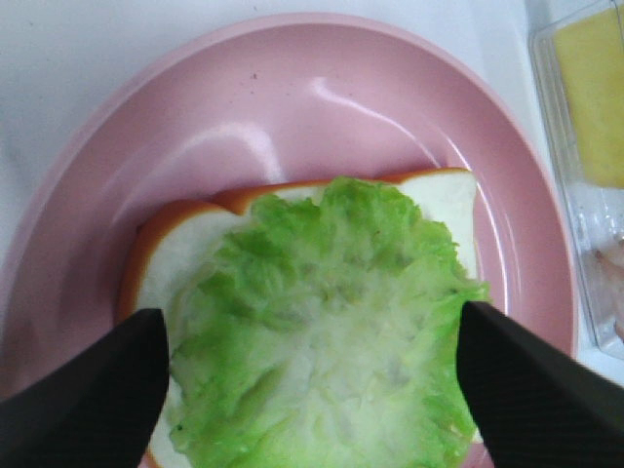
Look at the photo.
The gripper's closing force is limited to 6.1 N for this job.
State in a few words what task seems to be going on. Making a sandwich
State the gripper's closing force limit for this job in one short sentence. The closing force limit is 6.1 N.
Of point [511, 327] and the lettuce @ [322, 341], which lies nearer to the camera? Point [511, 327].
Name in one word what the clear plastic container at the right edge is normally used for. Storage
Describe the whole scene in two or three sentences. A pink plate sits on a pale surface, holding a slice of white bread topped with a green lettuce leaf. Two dark gripper fingers reach in from the lower left and lower right. At the right edge is a clear plastic container with something yellow in it.
